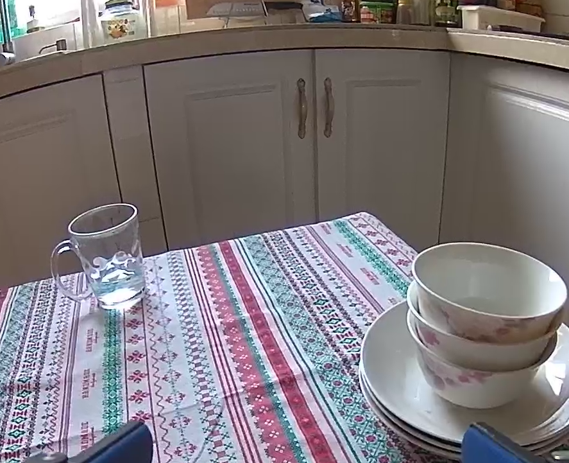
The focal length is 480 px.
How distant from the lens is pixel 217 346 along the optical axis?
0.436m

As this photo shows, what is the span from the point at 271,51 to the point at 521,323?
0.920 meters

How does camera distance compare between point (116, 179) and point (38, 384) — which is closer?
point (38, 384)

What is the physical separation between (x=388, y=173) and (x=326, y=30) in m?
0.417

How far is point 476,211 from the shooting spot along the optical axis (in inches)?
46.24

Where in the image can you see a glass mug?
[106,256]

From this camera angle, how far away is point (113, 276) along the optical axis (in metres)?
0.496

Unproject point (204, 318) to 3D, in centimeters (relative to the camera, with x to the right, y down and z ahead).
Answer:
(-8.3, 8.8, 47.9)

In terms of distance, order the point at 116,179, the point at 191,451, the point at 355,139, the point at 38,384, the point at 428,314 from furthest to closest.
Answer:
the point at 355,139 > the point at 116,179 > the point at 38,384 > the point at 191,451 > the point at 428,314

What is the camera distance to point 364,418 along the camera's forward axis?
33.9 cm

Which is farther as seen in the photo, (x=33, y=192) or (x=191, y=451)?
(x=33, y=192)

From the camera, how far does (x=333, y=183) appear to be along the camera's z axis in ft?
3.944

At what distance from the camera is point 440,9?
1.303m

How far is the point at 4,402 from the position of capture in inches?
14.82

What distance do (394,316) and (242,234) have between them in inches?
32.51

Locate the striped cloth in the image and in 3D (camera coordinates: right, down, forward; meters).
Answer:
(211, 368), at (-0.066, 0.120, 0.409)

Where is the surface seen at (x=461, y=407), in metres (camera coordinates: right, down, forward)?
(0.128, 0.123, 0.310)

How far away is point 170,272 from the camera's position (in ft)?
1.881

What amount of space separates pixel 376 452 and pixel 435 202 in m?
1.098
